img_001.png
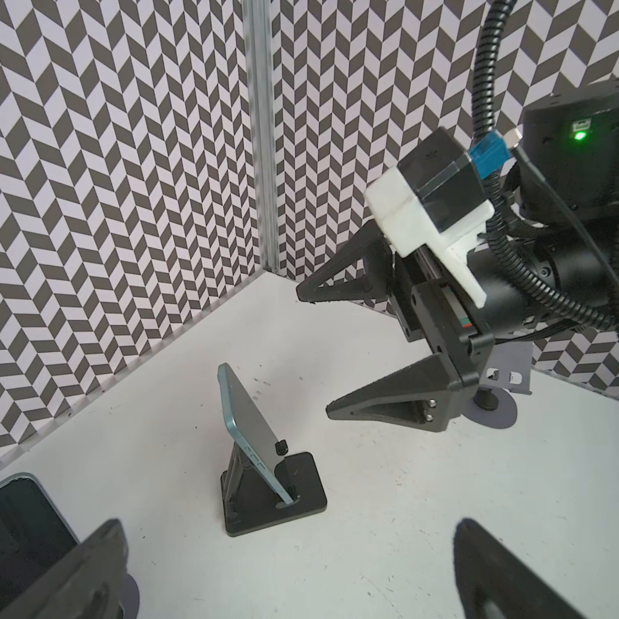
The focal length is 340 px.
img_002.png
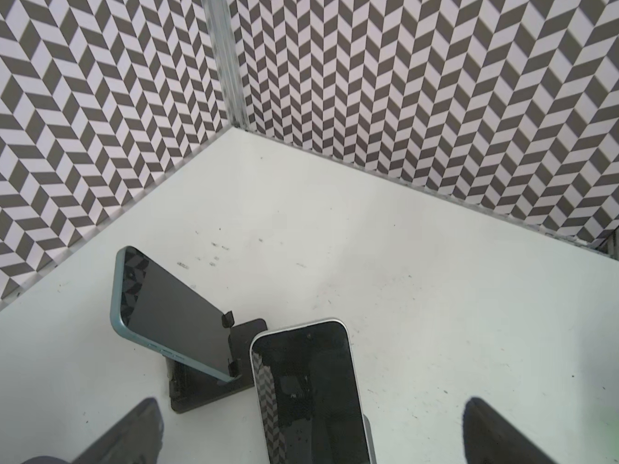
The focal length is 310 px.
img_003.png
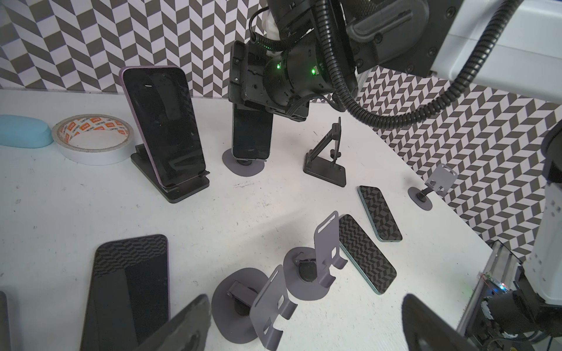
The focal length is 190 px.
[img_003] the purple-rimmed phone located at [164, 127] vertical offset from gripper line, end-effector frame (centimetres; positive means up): 4.1
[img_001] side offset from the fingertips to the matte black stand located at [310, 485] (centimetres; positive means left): -3.6
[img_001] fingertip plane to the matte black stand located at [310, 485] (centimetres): 22.4
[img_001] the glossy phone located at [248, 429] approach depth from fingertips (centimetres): 17.0
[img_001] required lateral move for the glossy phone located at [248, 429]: left
